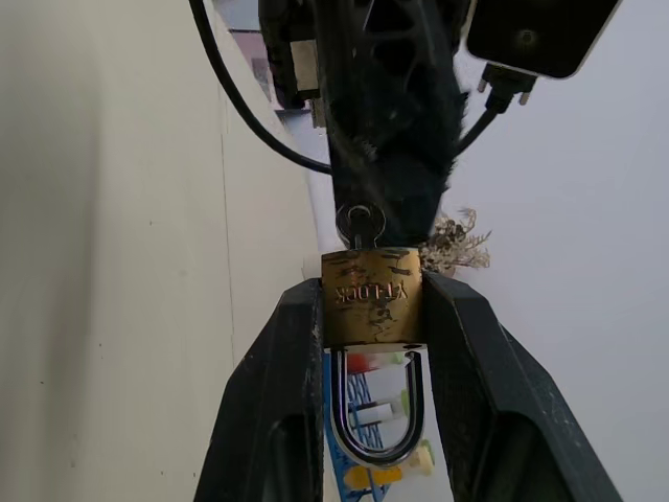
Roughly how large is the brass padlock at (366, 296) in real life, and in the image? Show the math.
Physical span: about 2.2 cm
Edges: (324, 298), (422, 295)
Span in pixels = sqrt((422 - 324)^2 + (298 - 295)^2) = 98 px
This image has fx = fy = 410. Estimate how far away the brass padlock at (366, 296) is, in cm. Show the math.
Depth = focal length * physical span / span in pixels = 410 * 2.2 / 98 = 9.2 cm
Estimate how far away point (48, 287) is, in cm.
19.3
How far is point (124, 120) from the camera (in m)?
0.291
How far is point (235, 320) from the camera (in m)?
0.369
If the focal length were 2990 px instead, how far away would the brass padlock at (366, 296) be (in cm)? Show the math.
Depth = focal length * physical span / span in pixels = 2990 * 2.2 / 98 = 67.1 cm
